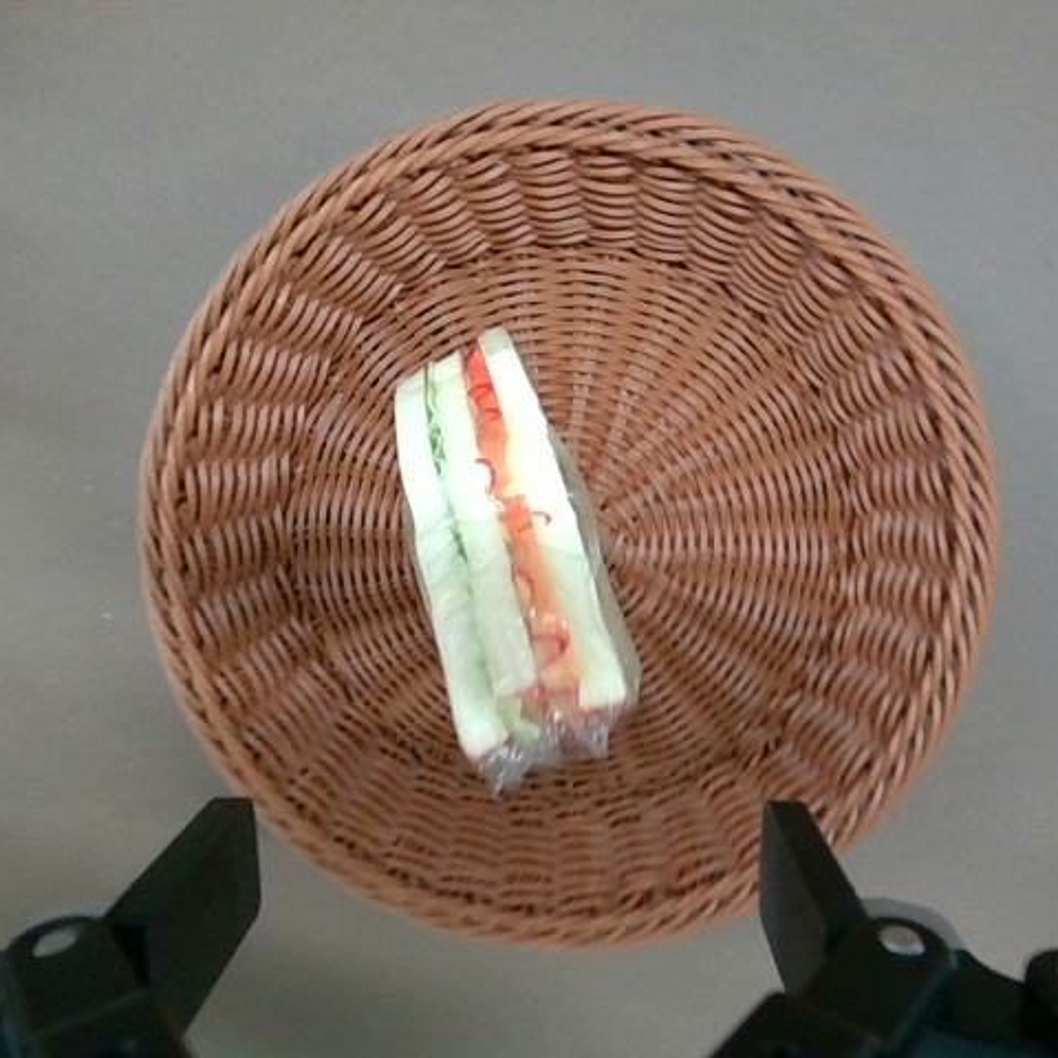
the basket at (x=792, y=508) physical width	29.1 centimeters
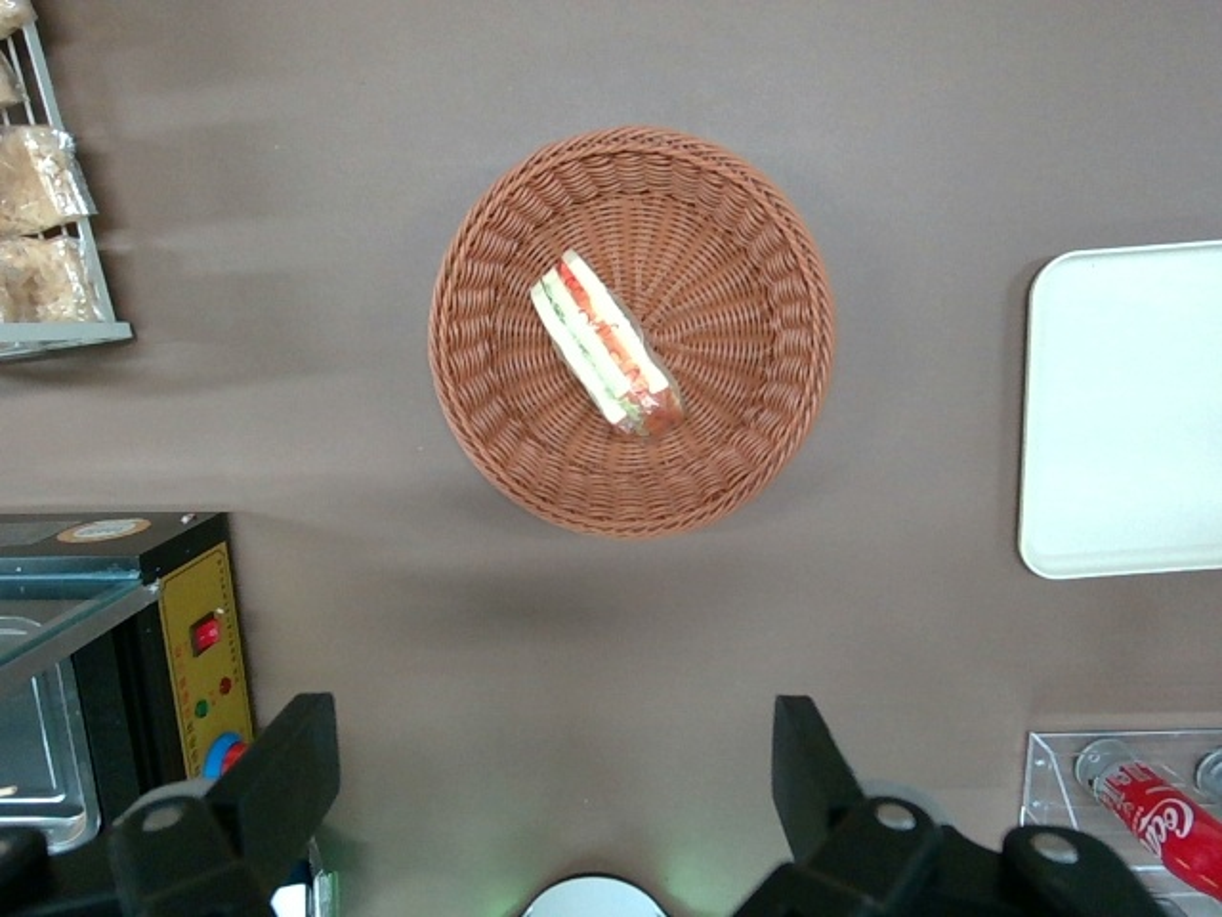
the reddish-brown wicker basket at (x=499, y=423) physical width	29.3 centimeters
